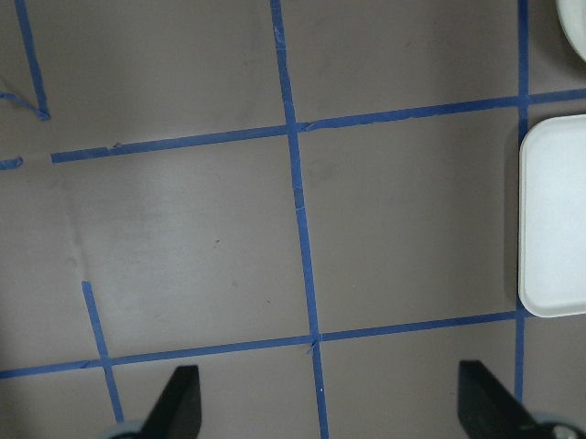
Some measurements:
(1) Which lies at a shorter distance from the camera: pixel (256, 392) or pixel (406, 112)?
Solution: Pixel (406, 112).
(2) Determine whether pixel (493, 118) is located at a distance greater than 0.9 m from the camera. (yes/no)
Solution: No.
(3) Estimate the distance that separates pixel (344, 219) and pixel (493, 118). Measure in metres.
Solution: 0.185 m.
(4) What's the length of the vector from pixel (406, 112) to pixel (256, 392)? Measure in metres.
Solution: 0.363 m.
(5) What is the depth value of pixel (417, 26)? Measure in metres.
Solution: 0.416 m.
